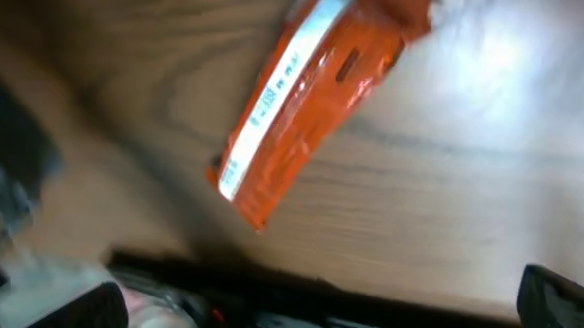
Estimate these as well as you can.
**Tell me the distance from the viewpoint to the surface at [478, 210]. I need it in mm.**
178 millimetres or so.

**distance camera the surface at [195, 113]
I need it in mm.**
Approximately 227 millimetres.

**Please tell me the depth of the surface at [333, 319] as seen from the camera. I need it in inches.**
Somewhere near 10.9 inches.

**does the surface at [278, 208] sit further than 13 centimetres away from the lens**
yes

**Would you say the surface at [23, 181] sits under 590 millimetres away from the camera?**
yes

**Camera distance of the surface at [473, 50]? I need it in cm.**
13.3 centimetres from the camera.

